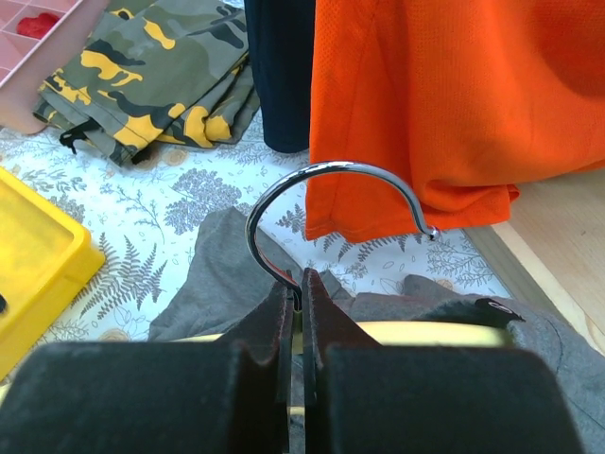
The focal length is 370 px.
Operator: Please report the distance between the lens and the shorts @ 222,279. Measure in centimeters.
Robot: about 36.0 cm
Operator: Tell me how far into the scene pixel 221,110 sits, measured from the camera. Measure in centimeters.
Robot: about 45.4 cm
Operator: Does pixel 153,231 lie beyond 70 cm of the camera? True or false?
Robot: false
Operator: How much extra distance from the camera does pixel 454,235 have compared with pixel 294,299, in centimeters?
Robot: about 27.1 cm
